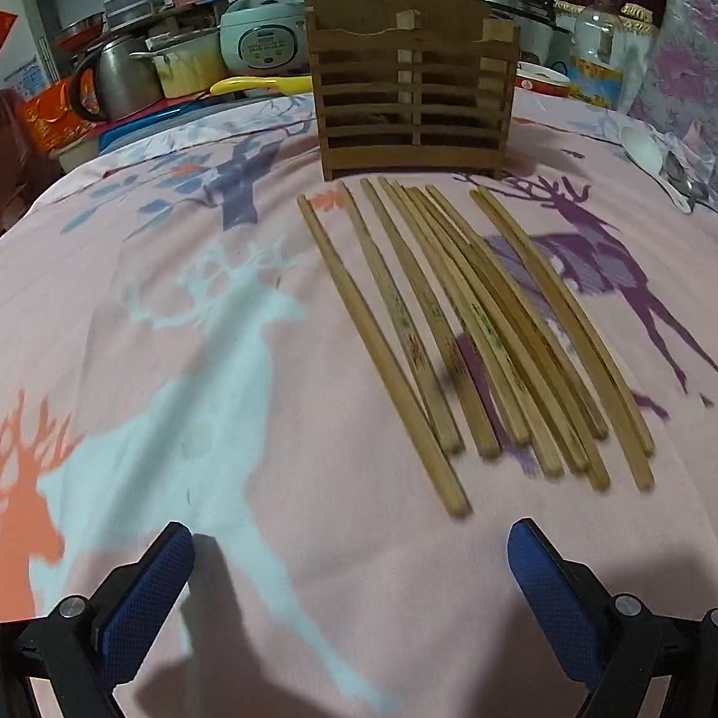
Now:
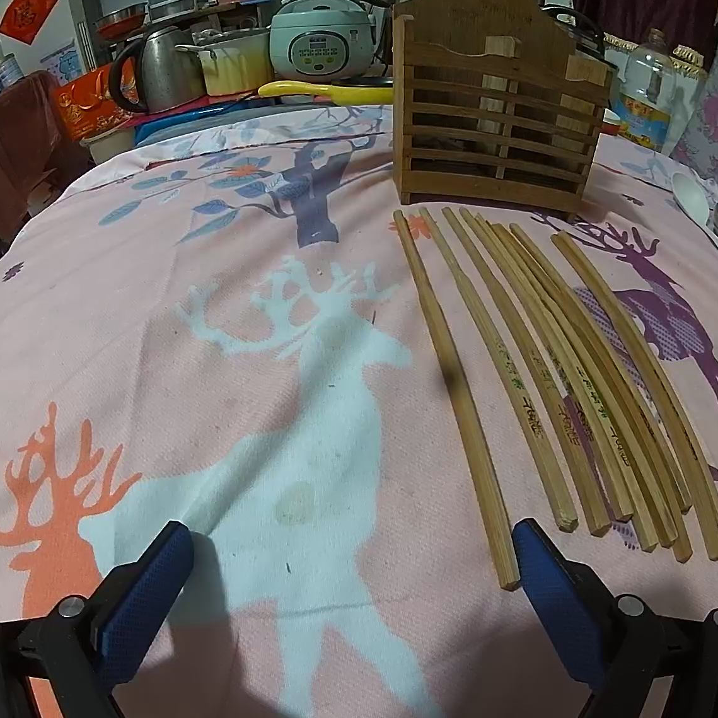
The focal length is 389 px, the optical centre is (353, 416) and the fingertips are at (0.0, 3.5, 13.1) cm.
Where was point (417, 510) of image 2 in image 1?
[303, 439]
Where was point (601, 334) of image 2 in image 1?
[506, 273]
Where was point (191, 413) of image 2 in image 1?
[124, 380]
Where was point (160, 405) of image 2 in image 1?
[101, 377]
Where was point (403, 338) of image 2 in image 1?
[302, 297]
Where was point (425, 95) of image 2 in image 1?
[336, 77]
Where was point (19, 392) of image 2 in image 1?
out of view
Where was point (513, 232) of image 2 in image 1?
[428, 192]
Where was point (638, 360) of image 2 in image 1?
[550, 295]
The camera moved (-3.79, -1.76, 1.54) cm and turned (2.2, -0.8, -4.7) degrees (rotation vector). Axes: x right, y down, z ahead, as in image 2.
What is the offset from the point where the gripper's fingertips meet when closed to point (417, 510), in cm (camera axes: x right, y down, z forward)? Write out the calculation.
Same point in image 1: (303, 439)
Lens distortion: small
Corrected for the turn = (303, 439) rotated by (-2.2, 0.8, 4.7) degrees = (306, 450)
Shift in x = 306 - 417 = -111 px
Pixels from centre = 306 - 353 = -47 px
Depth = (focal length * move right - pixels from centre * move ahead) / shift = (389 * (-3.79) - (-47) * 1.54) / (-111) = (-1474.31 - (-72.38)) / (-111) = -1401.93 / (-111) = 12.6 cm
Right of the camera ~ 2.2 cm
Down from the camera ~ 3.2 cm
Offset = (right, down, depth) - fingertips = (2.2, 3.2, 12.6) - (0.0, 3.5, 13.1) = (2.2, -0.3, -0.5) cm
Is that point where the fingertips would close? maybe
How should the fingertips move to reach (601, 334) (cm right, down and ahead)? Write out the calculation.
Same point in image 1: (506, 273)
Lens distortion: too large to triangulate
Depth ~ 16.1 cm
Right of the camera ~ 12.3 cm
Down from the camera ~ -4.0 cm
Offset = (right, down, depth) - fingertips = (12.3, -4.0, 16.1) - (0.0, 3.5, 13.1) = (12.3, -7.5, 3.0) cm
Is that point where the fingertips would close? no
